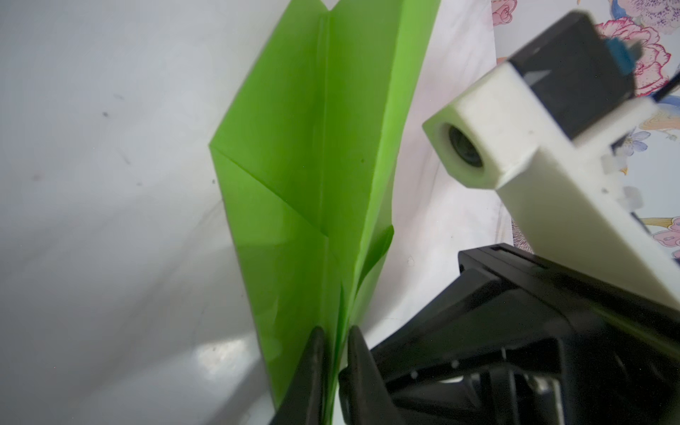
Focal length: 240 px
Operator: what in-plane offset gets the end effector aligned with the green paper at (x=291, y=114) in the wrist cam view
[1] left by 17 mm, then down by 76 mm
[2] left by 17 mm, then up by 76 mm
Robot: 2
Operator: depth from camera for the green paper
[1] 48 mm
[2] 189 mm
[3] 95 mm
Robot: 3
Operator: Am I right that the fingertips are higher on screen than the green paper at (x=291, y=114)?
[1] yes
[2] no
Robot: 2
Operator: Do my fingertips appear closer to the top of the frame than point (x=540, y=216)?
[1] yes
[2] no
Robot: 2
